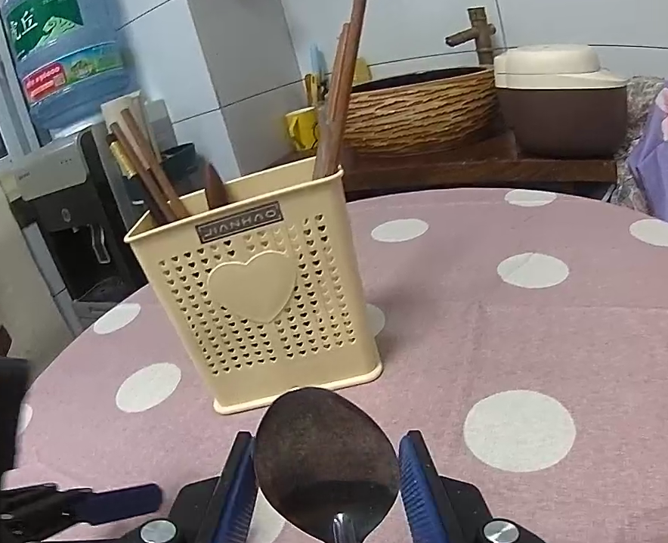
Q: From the camera's point of view, which is nearer: the point at <177, 128> or the point at <584, 492>?
A: In the depth comparison of the point at <177, 128> and the point at <584, 492>, the closer one is the point at <584, 492>.
Q: In three-dimensional space, how far apart are the point at <78, 473> and the point at <287, 524>? A rough figure will do.
A: Between the point at <78, 473> and the point at <287, 524>, the distance is 20cm.
Q: Between the point at <584, 492> and the point at <449, 21>, how far is it? A rough figure will do.
A: Measured point to point, the point at <449, 21> and the point at <584, 492> are 117cm apart.
Q: If I'm looking through this camera, how far away is the point at <449, 21>? A rough figure will do.
A: The point at <449, 21> is at a depth of 106cm.
Q: Quick one: depth of the point at <287, 524>? A rough figure will do.
A: In this image, the depth of the point at <287, 524> is roughly 24cm.
Q: camera to the point at <78, 473> distance pls
A rough figure will do.
A: The image puts the point at <78, 473> at a depth of 31cm.
Q: Give the depth of the point at <105, 521> relative to the camera. A rough figure will do.
A: The point at <105, 521> has a depth from the camera of 21cm.
Q: What's the z-distance of the point at <444, 423> from the camera? A rough figure will do.
A: Relative to the camera, the point at <444, 423> sits at a depth of 28cm.
